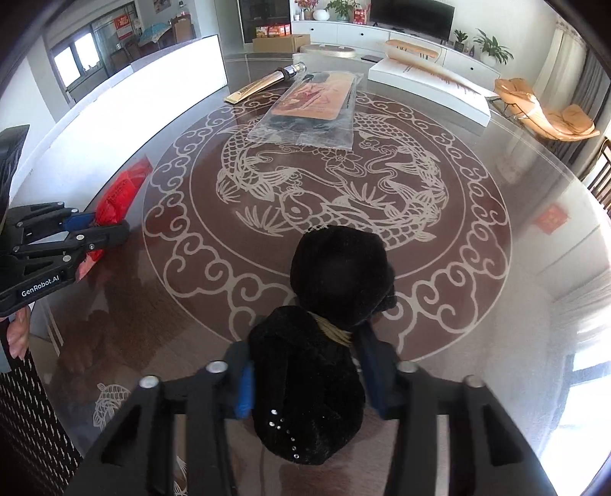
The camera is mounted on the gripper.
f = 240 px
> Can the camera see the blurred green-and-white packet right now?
Nope
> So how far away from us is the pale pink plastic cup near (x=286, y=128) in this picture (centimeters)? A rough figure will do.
I can't spot any pale pink plastic cup.
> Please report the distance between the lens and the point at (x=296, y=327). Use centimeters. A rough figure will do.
Around 10 centimeters
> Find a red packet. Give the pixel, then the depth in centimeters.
(x=122, y=191), 14 centimeters
